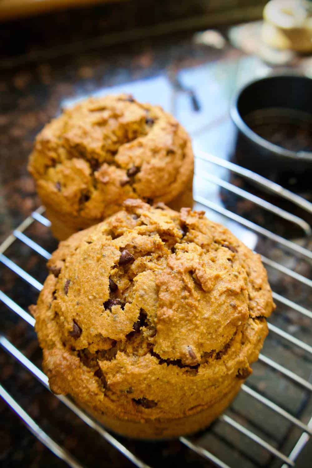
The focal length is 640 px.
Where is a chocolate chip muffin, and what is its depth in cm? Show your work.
Pixel: (152, 319)
Edges: (55, 392), (242, 244)
Size in the image = √((242 - 55)² + (392 - 244)²) = 238 px
Actual size ≈ 10.4 cm
Distance = focal length × actual size / size in the image = 640 × 10.4 / 238 = 28.0 cm
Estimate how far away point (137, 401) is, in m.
0.276
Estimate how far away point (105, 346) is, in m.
0.277
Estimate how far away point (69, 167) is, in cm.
33.5
